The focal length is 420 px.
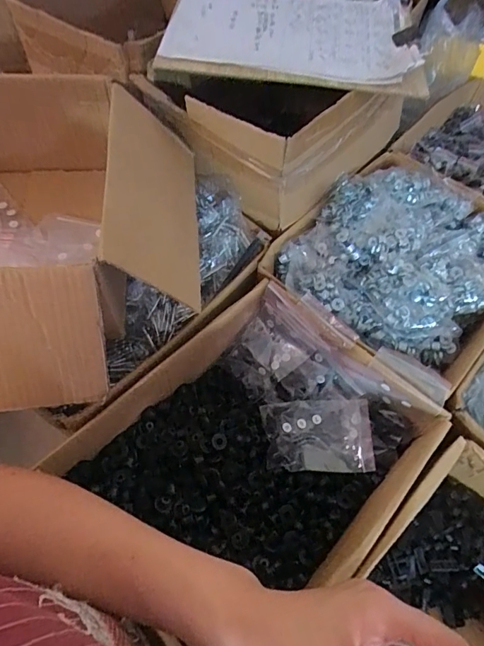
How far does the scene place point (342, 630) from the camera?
21.7 cm

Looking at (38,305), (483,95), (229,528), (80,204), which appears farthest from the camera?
(483,95)

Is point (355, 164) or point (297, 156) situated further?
point (355, 164)

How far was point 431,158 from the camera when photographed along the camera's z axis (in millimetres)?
712

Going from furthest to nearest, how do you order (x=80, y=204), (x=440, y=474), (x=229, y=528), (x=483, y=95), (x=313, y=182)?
(x=483, y=95) → (x=80, y=204) → (x=313, y=182) → (x=229, y=528) → (x=440, y=474)

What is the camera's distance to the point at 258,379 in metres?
0.497

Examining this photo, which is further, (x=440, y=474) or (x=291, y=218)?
(x=291, y=218)

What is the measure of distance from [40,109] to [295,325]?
1.233 feet

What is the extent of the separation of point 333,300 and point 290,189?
0.140 metres

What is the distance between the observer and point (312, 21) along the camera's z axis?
570mm

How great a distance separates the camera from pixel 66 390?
36.4cm

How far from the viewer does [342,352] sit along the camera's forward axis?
450 mm

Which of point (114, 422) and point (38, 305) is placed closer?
point (38, 305)

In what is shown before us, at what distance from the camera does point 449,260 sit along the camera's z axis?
51.1cm

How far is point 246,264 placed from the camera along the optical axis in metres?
0.510

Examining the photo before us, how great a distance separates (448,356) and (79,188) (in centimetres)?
52.1

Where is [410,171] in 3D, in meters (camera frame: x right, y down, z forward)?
(0.238, -0.213, 0.585)

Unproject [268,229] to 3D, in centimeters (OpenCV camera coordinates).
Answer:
(3.5, -12.1, 54.2)

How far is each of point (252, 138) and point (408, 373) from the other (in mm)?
304

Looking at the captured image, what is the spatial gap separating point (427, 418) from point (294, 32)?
0.516 m

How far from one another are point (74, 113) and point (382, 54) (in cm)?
38.8

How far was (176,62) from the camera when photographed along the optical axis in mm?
502

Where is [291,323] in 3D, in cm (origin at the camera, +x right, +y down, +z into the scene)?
(5.6, 0.1, 47.5)
